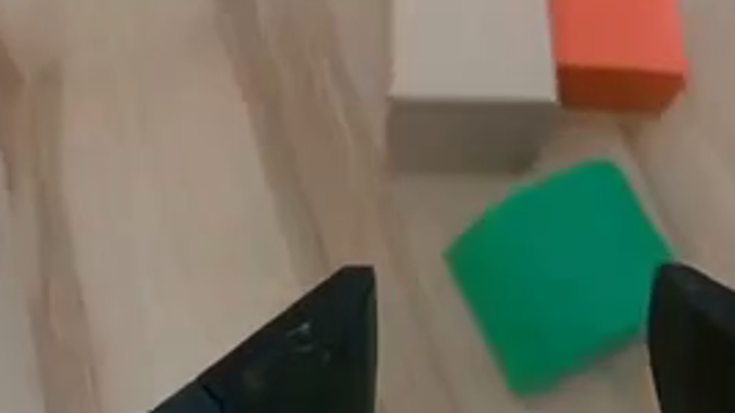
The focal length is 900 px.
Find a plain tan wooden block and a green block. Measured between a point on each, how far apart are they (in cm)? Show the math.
Plain tan wooden block: at (469, 89), depth: about 14.8 cm
Green block: at (562, 251), depth: about 14.7 cm
Gap in the image plane: about 3.1 cm
Depth gap = 14.8 - 14.7 = 0.1 cm
Straight-line distance = sqrt(gap in the image plane^2 + depth gap^2) = sqrt(3.1^2 + 0.1^2) = 3.1 cm
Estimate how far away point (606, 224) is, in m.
0.15
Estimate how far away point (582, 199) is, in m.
0.15
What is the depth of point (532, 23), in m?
0.15
